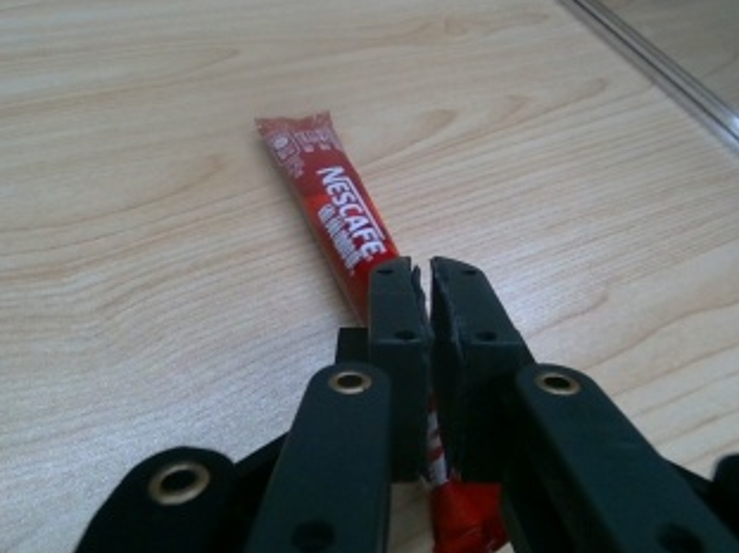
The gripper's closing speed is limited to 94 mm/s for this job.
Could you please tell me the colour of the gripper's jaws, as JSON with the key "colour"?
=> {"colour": "black"}
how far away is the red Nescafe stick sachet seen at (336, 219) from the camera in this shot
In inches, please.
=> 5.3 inches
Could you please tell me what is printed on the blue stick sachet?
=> The sachet is red; it reads NESCAFE.
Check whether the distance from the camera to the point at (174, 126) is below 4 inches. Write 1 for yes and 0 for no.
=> 0
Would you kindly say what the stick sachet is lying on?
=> The stick sachet is lying on a surface with a pale wood-grain pattern.
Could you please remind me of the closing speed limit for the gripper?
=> 94 mm/s
